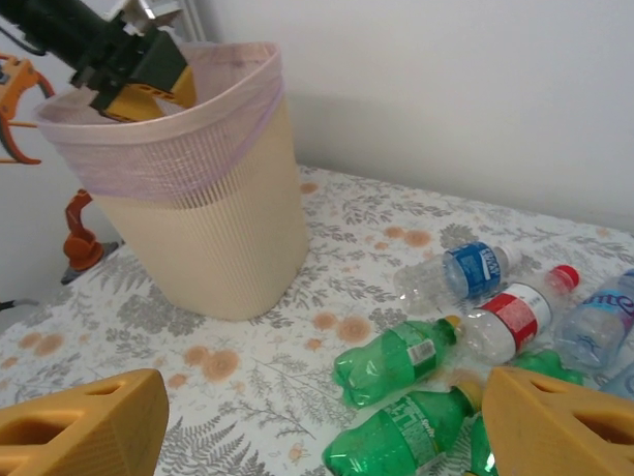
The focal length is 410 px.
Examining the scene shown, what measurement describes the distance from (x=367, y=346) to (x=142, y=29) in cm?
40.0

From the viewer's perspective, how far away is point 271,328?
1.785 ft

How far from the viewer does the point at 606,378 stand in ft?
1.316

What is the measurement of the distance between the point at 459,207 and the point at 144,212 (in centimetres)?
48.2

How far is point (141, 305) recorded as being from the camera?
62.7cm

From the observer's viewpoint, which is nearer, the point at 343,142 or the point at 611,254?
the point at 611,254

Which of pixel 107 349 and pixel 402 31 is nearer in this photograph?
pixel 107 349

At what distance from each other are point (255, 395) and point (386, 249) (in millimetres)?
285

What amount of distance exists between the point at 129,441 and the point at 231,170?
36.9cm

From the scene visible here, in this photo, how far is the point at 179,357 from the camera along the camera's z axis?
1.751ft

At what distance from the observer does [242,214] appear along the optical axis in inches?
18.20

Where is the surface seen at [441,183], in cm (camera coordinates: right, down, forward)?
(23.2, -10.2, 76.0)

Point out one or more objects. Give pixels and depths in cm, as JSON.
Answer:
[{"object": "bin", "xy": [198, 231], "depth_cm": 45.0}, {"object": "green bottle", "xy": [404, 438], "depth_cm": 34.5}]

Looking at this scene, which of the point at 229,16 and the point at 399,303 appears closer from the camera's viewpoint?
the point at 399,303

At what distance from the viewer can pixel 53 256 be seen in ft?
2.442

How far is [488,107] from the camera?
0.628 m

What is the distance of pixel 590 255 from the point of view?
1.772ft

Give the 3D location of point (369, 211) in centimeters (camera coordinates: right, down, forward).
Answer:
(9.1, -4.6, 70.6)
